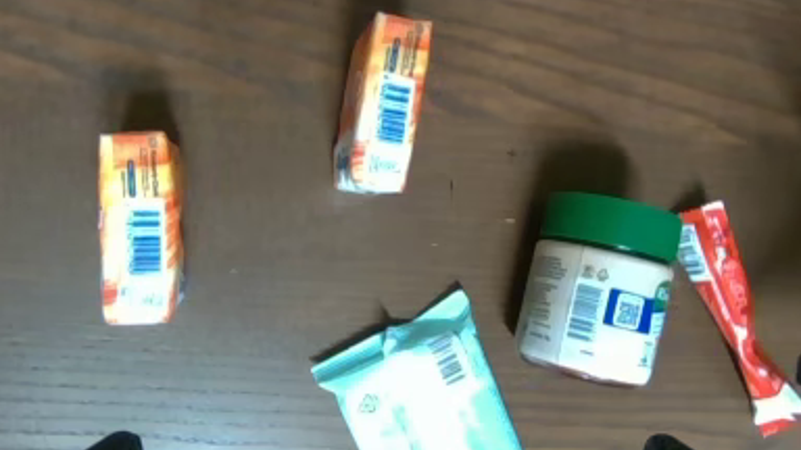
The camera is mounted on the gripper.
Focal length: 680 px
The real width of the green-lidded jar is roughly 6 cm.
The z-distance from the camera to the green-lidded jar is 31 cm.
